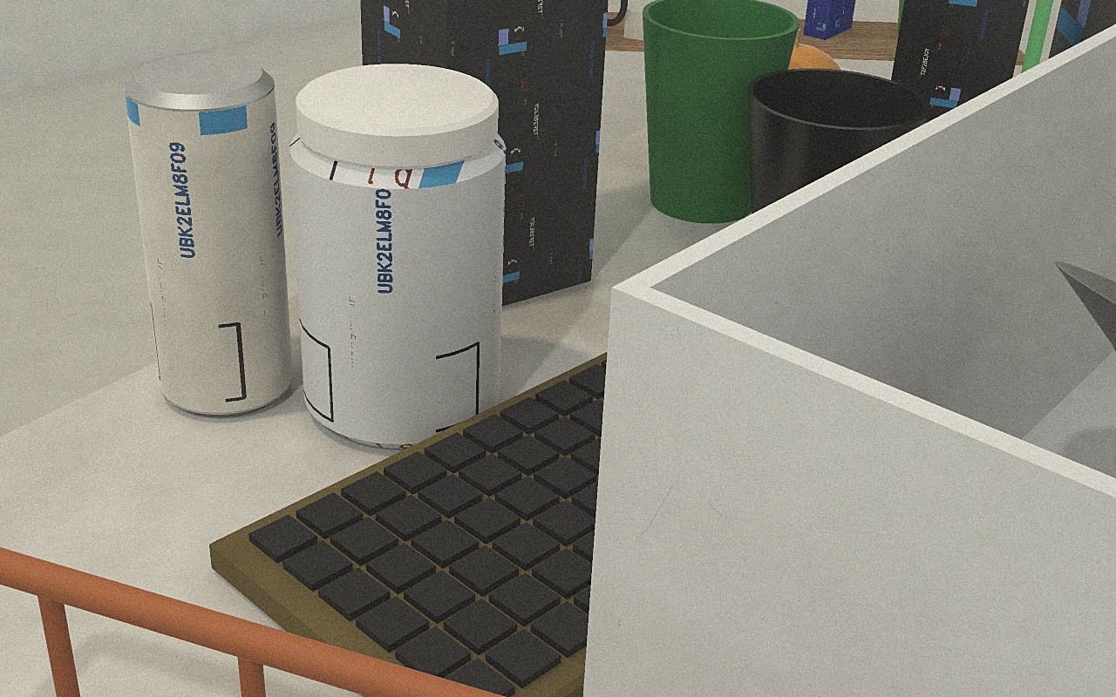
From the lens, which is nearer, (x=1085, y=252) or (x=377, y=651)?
(x=377, y=651)

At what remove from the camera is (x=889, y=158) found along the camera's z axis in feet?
1.16

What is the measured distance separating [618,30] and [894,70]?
133.8 cm

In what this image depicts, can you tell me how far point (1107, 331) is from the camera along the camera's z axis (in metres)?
0.35

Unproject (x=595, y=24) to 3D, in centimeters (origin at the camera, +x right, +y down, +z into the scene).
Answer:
(1.6, -14.1, 59.3)

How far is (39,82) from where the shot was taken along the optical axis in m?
2.61

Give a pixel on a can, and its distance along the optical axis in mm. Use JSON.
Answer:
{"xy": [212, 231], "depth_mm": 498}

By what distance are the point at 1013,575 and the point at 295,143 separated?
328mm

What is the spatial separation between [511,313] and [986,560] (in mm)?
398

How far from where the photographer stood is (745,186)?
0.72 metres

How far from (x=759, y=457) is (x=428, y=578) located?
0.19m

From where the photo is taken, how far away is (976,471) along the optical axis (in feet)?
0.79

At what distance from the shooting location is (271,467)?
515 mm

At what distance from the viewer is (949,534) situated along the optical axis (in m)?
0.25

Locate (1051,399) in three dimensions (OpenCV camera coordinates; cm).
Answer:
(20.4, 2.1, 56.3)

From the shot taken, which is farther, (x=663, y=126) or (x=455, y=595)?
(x=663, y=126)

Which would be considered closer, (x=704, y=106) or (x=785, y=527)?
(x=785, y=527)

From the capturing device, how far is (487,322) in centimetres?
51.8

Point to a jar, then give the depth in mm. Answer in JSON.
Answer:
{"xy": [398, 250], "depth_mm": 480}
